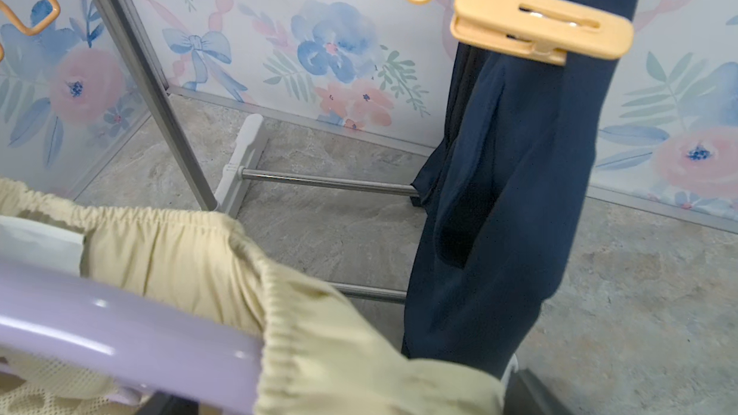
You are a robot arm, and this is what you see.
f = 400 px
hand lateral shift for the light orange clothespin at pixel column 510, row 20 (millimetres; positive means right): 54
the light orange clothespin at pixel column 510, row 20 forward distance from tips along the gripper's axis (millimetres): 91
